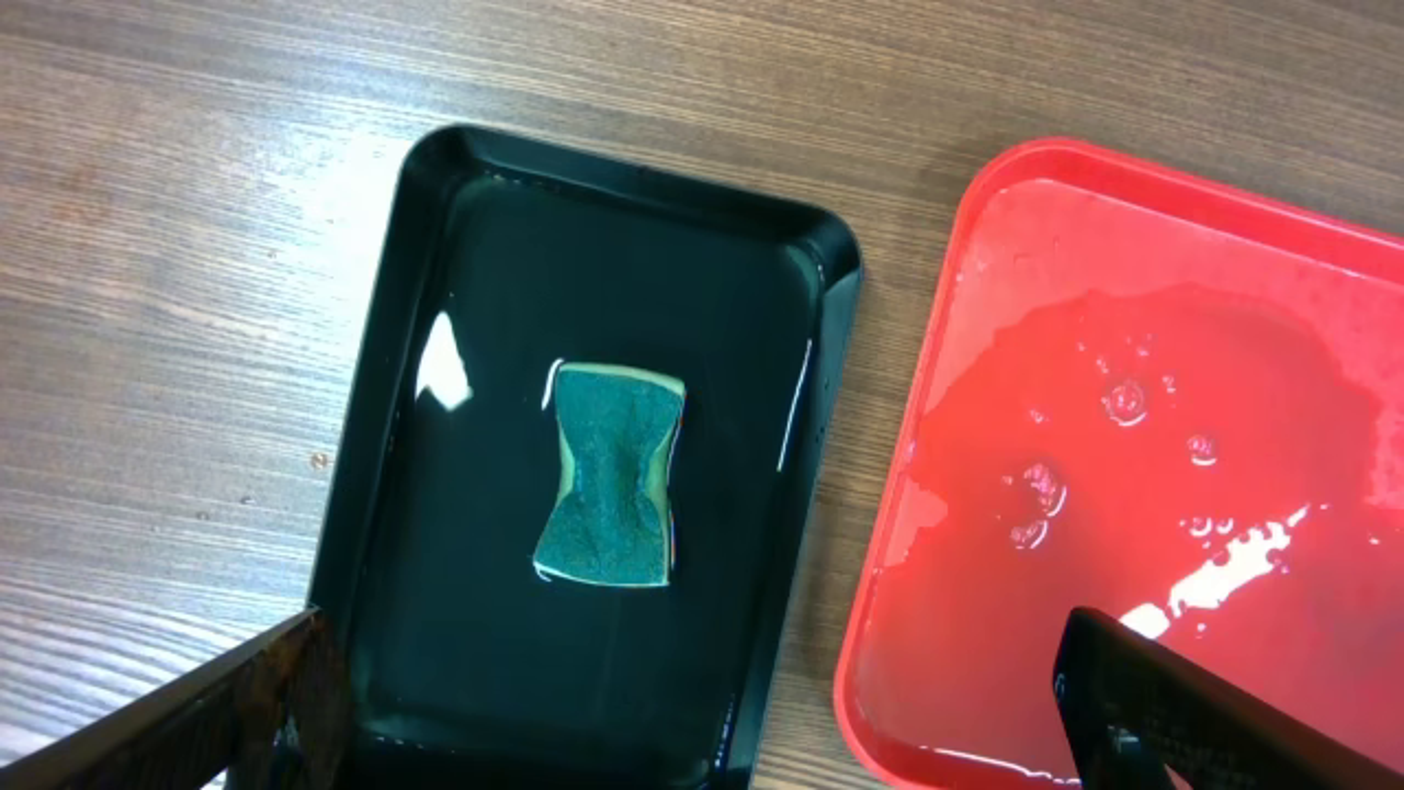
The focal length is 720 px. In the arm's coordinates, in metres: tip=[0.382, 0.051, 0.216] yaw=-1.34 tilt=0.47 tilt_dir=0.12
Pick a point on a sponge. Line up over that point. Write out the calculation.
Sponge: pixel (610, 477)
Going straight down, the gripper lands at: (674, 477)
Offset right in the image ≈ -0.027 m
Offset up in the image ≈ 0.002 m
Image right, in the arm's axes = (cos(yaw), sin(yaw)) = (cos(-1.34), sin(-1.34)) = (0.229, -0.973)
Image up, in the arm's axes = (-sin(yaw), cos(yaw)) = (0.973, 0.229)
Move = offset right · image right + offset up · image up = -0.027 · (0.229, -0.973) + 0.002 · (0.973, 0.229) = (-0.004, 0.027) m
New position = tip + move = (0.382, 0.051) + (-0.004, 0.027) = (0.378, 0.078) m
Length of the move = √((-0.004)² + 0.027²) = 0.027 m
Already lined up (within 0.02 m)? 0.027 ≥ 0.02, so no
